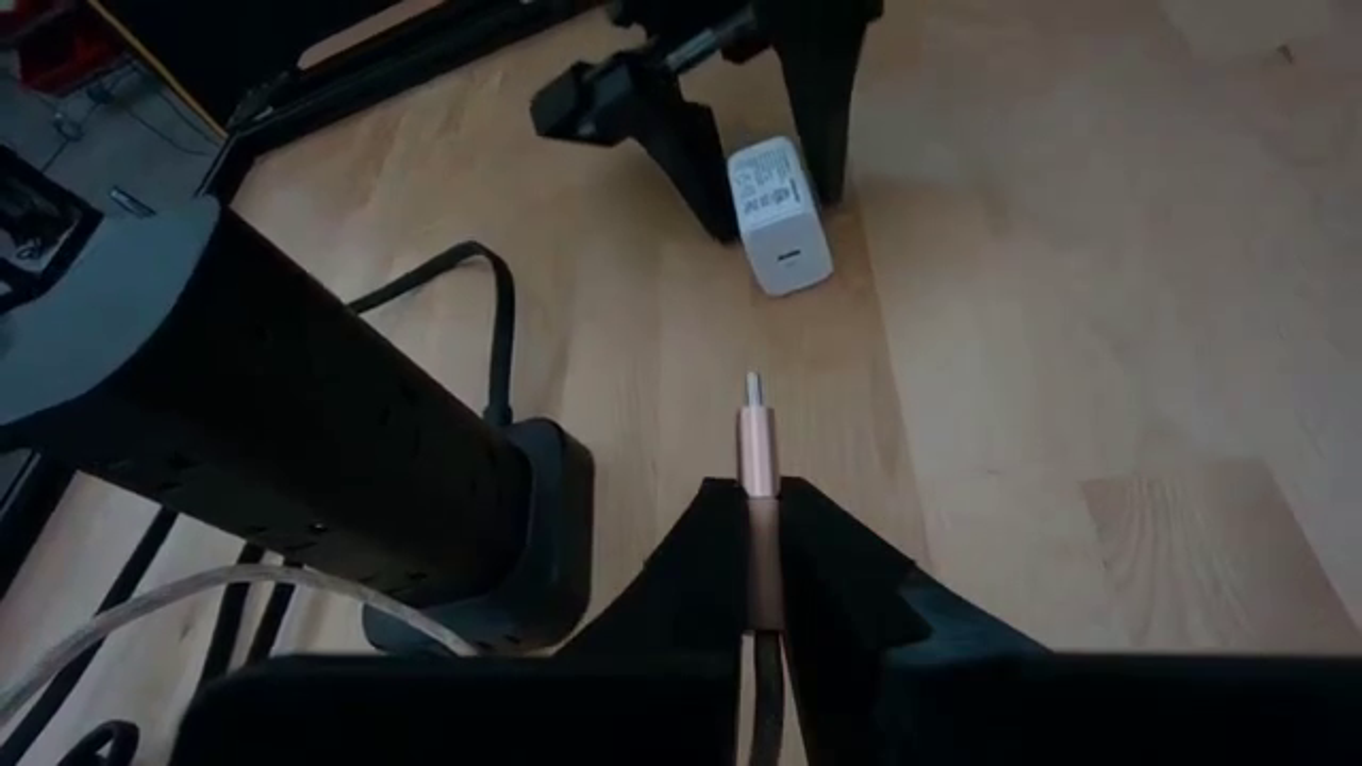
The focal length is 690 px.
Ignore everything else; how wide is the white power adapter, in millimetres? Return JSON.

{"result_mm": 29}

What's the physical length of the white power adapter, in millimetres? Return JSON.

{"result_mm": 56}

